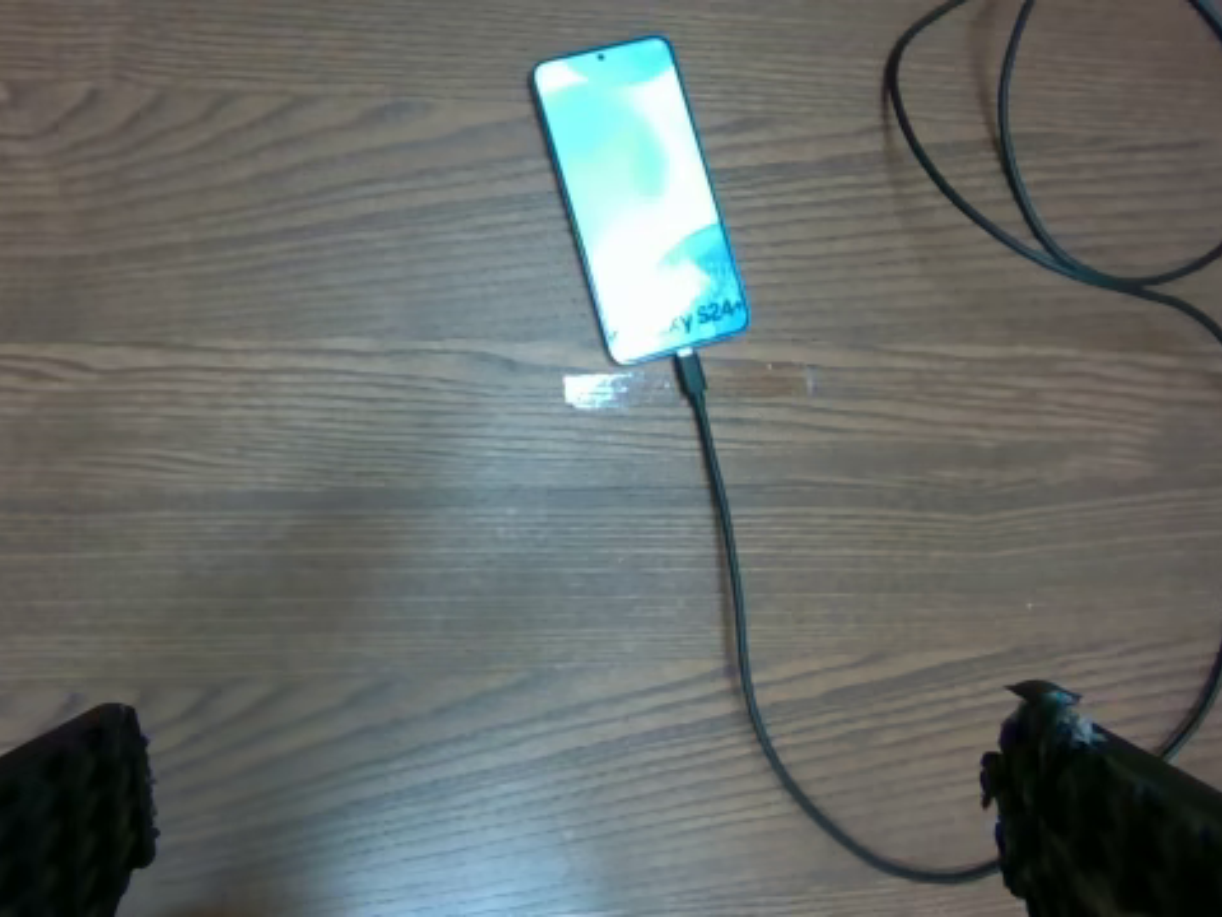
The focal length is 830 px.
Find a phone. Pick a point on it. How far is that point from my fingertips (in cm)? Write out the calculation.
Where the fingertips would meet: at (541, 752), depth ≈ 9.5 cm
Phone: at (617, 123), depth ≈ 41.4 cm
Ahead = object depth − fingertip depth = 41.4 − 9.5 = 31.9 cm
Right of the fingertips ≈ 3.5 cm
Down from the fingertips ≈ -20.2 cm
Straight-line distance = √(ahead² + right² + down²) = √(31.9² + 3.5² + (-20.2)²) = 37.9 cm
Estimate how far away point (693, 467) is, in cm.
42.3
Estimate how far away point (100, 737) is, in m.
0.080
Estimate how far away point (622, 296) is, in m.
0.413
